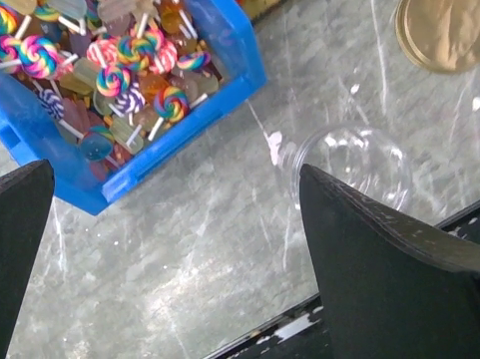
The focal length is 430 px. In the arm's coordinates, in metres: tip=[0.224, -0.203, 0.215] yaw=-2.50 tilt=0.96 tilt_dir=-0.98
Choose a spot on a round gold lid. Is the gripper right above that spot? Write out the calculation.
Round gold lid: at (450, 20)
Spot straight below the gripper: (169, 160)
Error right in the image ≈ 0.230 m
Error up in the image ≈ 0.115 m
Image right, in the arm's axes = (cos(yaw), sin(yaw)) = (cos(-2.50), sin(-2.50)) = (-0.801, -0.598)
Image up, in the arm's axes = (-sin(yaw), cos(yaw)) = (0.598, -0.801)
Move = error right × image right + error up × image up = 0.230 × (-0.801, -0.598) + 0.115 × (0.598, -0.801) = (-0.115, -0.230) m
Goal = tip + move = (0.224, -0.203) + (-0.115, -0.230) = (0.109, -0.433) m
Length of the move = √((-0.115)² + (-0.230)²) = 0.257 m
Lined up (within 0.02 m)? 0.257 ≥ 0.02, so no
